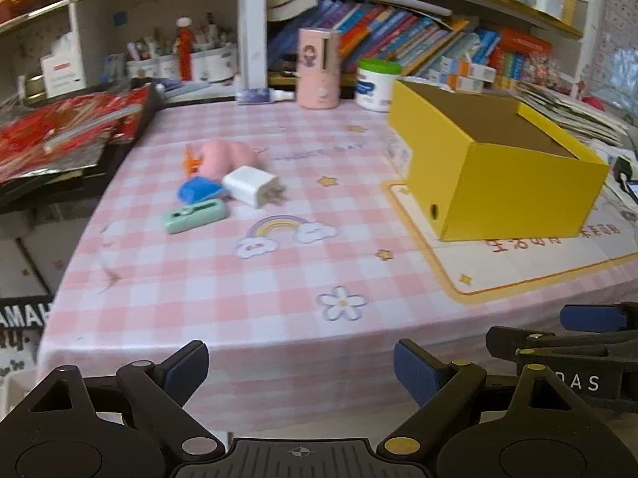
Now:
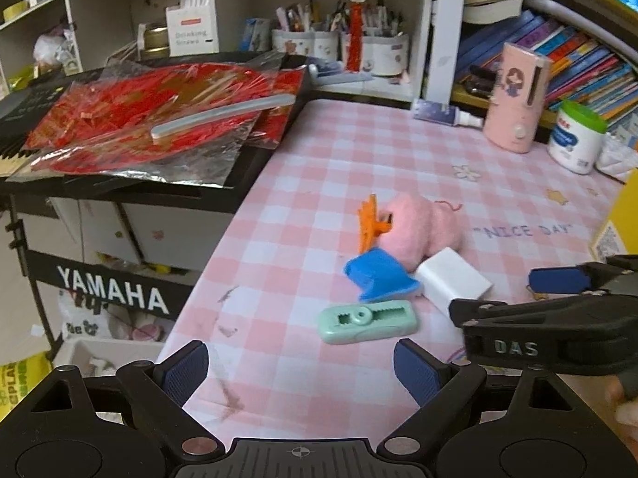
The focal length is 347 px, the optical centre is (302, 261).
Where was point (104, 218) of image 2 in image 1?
[10, 260]
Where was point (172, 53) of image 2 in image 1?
[49, 96]
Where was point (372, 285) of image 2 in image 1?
[193, 195]
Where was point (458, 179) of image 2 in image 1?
[267, 134]
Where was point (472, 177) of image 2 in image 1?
[279, 131]
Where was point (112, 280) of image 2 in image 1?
[28, 306]
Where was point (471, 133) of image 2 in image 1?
[285, 105]
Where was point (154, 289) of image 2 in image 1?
hidden
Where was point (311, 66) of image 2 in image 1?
[159, 85]
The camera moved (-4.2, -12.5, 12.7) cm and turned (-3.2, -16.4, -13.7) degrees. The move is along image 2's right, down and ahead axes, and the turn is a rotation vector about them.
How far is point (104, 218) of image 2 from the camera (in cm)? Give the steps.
In image 1: (10, 260)
Lens distortion: too large to triangulate
Estimated depth ~ 98.5 cm
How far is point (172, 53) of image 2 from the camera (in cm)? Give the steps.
In image 1: (49, 96)
Lens distortion: too large to triangulate
Estimated depth ~ 61.8 cm
